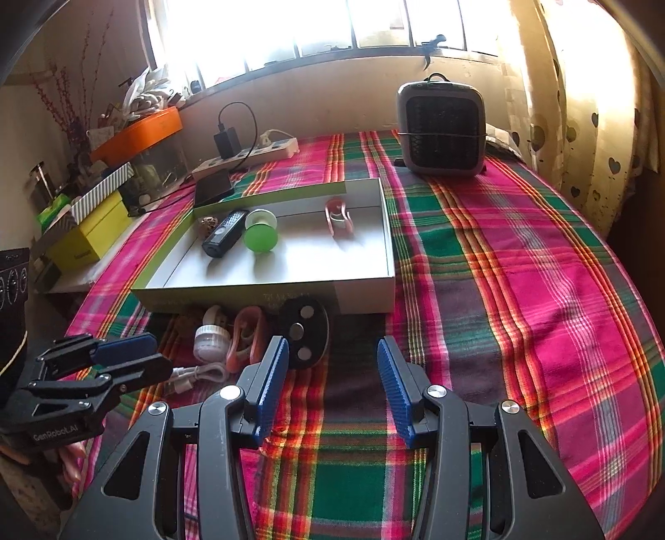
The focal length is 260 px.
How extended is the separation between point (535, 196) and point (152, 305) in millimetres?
474

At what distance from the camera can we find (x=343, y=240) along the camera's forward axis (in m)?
0.240

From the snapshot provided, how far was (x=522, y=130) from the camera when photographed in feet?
1.129

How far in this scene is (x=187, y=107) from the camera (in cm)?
52.0

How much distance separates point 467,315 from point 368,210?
0.513 feet

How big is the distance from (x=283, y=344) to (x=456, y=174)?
31.5 centimetres

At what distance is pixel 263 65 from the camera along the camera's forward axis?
462mm

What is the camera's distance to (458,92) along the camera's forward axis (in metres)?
0.219

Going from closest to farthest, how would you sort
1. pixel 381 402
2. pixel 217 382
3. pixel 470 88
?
1. pixel 381 402
2. pixel 217 382
3. pixel 470 88

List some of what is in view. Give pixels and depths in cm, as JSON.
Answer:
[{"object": "plaid cloth", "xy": [520, 291], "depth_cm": 16.3}, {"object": "black disc", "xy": [304, 332], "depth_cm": 15.3}]

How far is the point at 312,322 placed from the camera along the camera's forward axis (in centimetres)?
15.6

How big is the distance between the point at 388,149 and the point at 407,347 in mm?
393

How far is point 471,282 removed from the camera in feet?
0.590

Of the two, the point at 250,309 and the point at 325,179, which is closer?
the point at 250,309

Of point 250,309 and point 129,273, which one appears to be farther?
point 129,273

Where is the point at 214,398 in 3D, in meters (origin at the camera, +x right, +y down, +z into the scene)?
(-0.039, 0.040, 0.073)

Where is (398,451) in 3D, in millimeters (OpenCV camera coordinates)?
(36, 92, 111)

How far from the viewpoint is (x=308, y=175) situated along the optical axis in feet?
1.223
